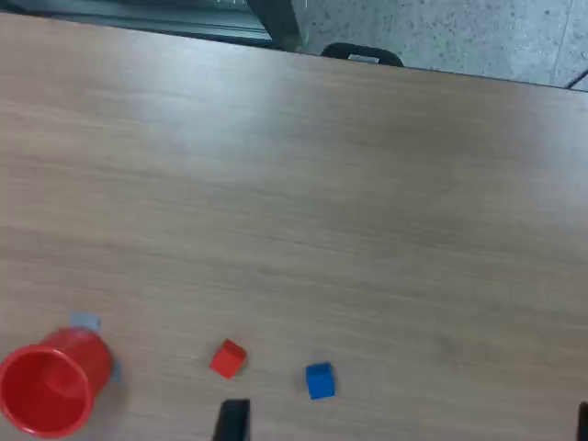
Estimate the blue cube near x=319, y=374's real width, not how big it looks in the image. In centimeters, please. I'd put it at 2.8 centimeters.
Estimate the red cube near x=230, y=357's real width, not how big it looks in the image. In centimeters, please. I'd put it at 2.9 centimeters.
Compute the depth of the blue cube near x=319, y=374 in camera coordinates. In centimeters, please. Looks like 56.7 centimeters.
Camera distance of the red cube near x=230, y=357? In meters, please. Somewhere near 0.566 meters.
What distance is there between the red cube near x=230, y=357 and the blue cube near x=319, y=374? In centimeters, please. About 9.1 centimeters.
